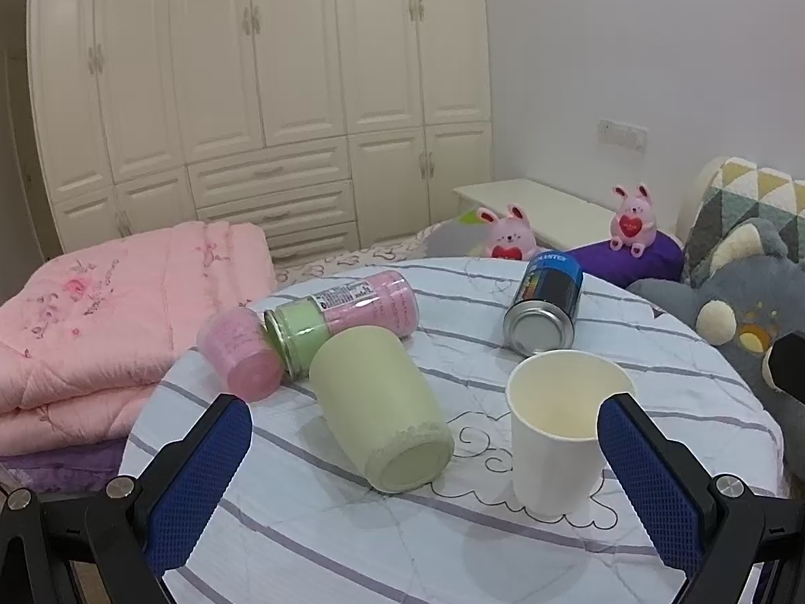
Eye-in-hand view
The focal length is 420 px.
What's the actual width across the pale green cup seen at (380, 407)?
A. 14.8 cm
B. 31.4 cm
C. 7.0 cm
C

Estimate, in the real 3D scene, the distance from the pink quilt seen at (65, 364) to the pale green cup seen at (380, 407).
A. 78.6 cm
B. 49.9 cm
A

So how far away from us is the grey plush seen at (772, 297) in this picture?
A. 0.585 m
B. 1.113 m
A

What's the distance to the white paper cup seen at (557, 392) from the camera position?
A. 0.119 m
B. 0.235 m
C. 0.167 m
B

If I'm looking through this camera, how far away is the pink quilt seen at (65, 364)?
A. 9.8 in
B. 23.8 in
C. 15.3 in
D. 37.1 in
B

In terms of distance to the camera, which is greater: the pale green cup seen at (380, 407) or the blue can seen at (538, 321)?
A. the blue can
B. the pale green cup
A

